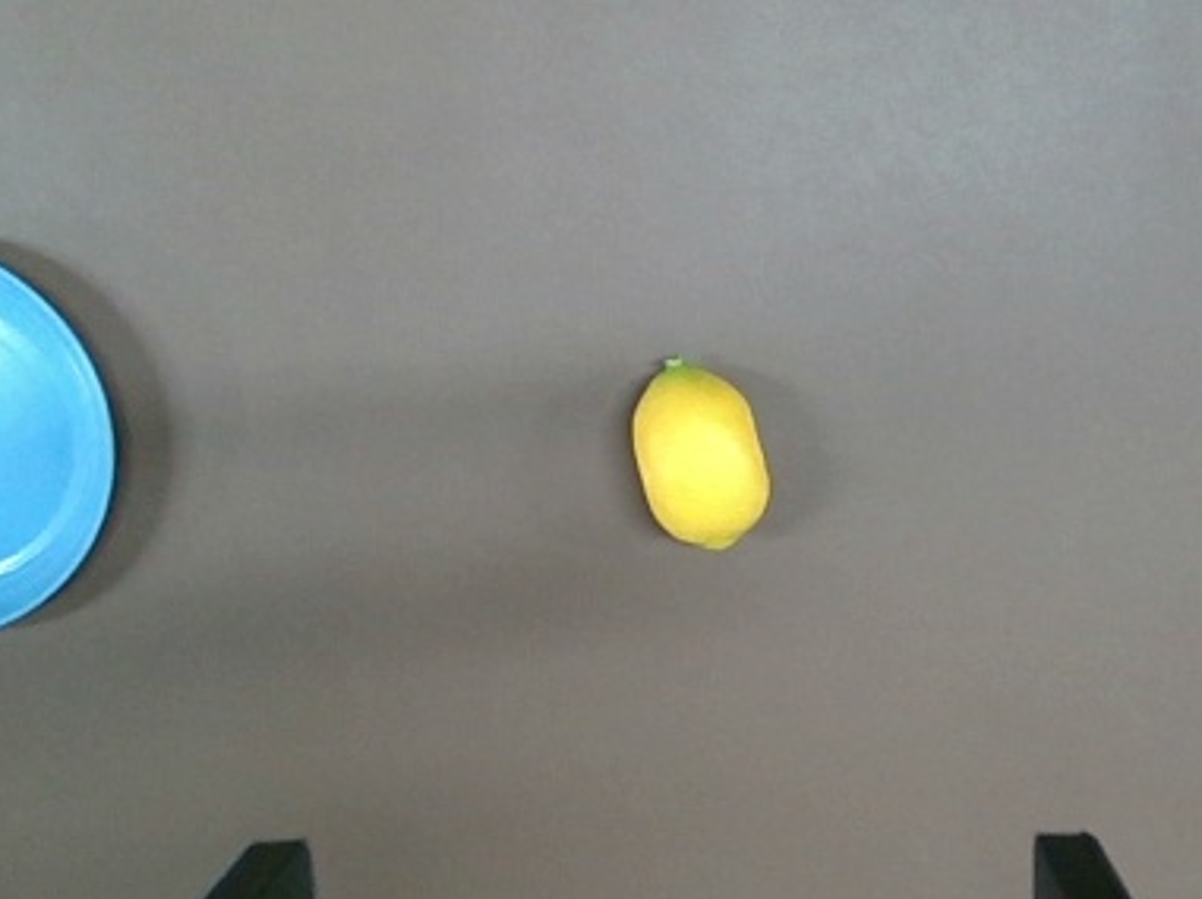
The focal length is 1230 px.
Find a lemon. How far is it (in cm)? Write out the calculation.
Position in the image: (698, 449)
Endpoints: (675, 361), (722, 548)
Size in the image = √((722 − 675)² + (548 − 361)²) = 193 px
Physical size ≈ 8.9 cm
Depth = focal length × physical size ÷ size in the image = 1230 × 8.9 ÷ 193 = 56.7 cm
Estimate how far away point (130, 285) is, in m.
0.588
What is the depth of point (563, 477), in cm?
60.9
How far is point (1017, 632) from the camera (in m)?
0.628
